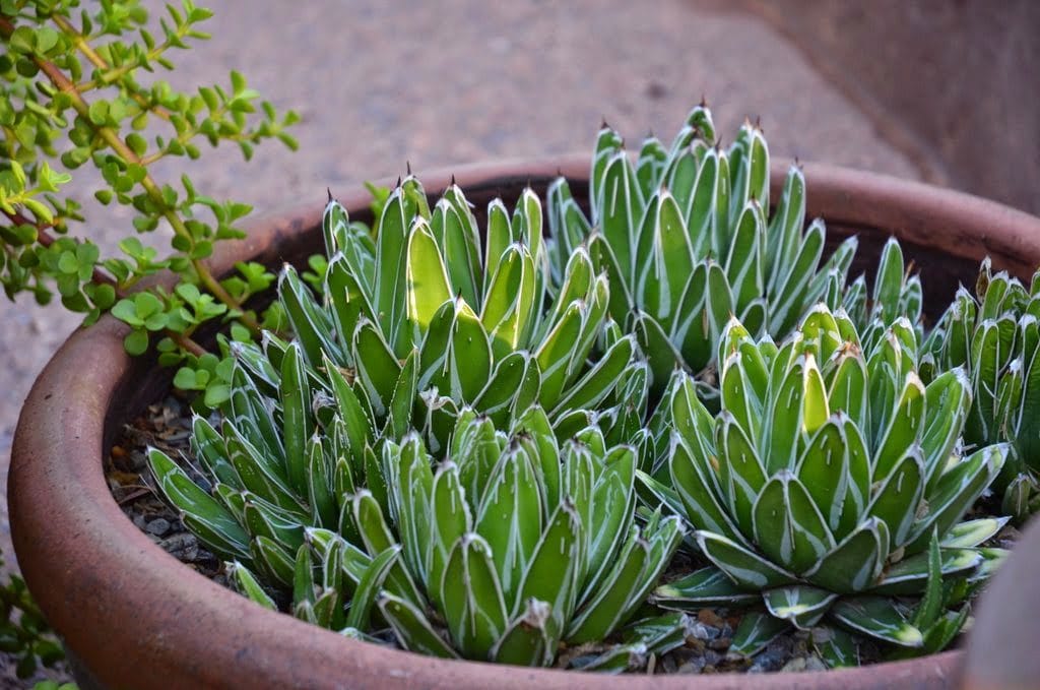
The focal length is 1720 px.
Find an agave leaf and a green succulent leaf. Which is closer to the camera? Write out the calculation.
Agave leaf: pixel (395, 258), depth ≈ 94.2 cm
Green succulent leaf: pixel (876, 620), depth ≈ 84.2 cm
Compare the depths: 84.2 < 94.2
Closer to the camera: green succulent leaf
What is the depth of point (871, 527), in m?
0.817
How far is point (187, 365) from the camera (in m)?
1.013
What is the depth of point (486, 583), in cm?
79.2
